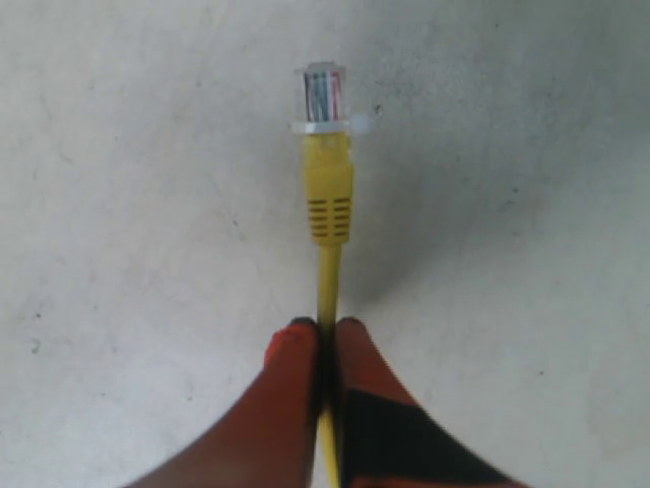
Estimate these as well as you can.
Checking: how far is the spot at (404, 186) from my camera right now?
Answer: 14.3 cm
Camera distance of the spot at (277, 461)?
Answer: 6.3 cm
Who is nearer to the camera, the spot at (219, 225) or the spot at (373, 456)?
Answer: The spot at (373, 456)
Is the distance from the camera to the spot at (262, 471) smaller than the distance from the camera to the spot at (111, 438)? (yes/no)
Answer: Yes
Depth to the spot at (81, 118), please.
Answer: 13.8 cm
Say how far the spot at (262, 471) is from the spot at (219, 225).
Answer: 8.8 cm
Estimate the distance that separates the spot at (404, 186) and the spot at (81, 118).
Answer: 9.1 cm
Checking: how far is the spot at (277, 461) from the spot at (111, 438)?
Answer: 10.0 cm
